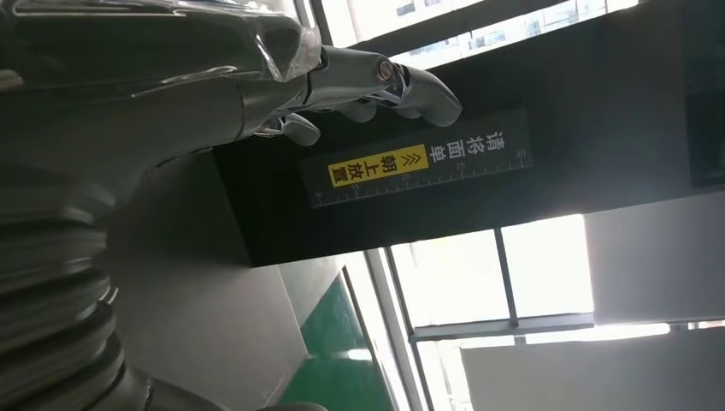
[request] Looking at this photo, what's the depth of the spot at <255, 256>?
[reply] About 11.5 inches
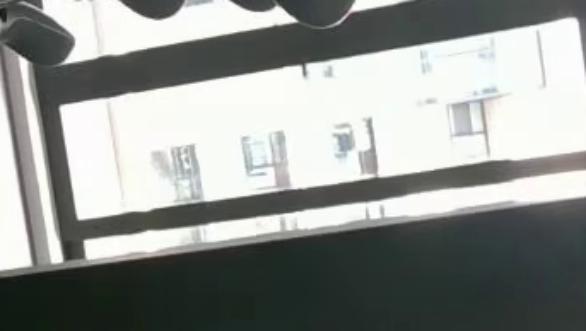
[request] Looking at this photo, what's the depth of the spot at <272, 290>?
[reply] About 8.8 inches
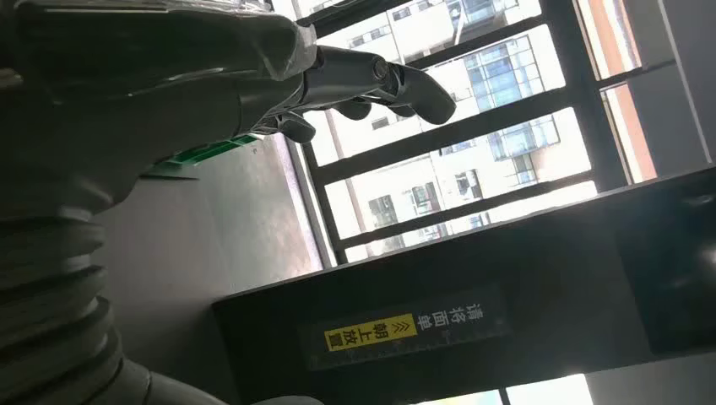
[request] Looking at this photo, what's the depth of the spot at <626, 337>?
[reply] About 8.5 inches
